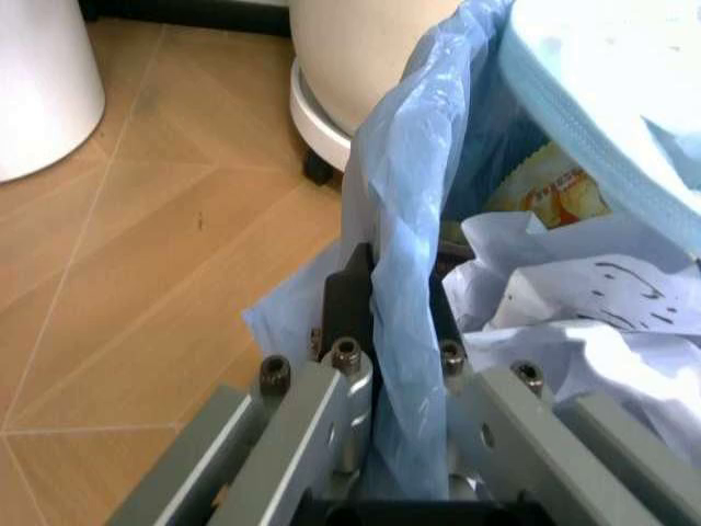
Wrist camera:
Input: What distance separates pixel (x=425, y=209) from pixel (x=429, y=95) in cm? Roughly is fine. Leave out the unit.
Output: 3
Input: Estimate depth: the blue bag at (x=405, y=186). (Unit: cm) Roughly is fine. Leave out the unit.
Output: 10
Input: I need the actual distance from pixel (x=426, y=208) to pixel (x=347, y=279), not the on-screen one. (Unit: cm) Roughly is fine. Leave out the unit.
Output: 3
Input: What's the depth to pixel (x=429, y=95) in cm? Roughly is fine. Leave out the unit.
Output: 11
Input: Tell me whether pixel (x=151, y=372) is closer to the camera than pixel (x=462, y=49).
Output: no
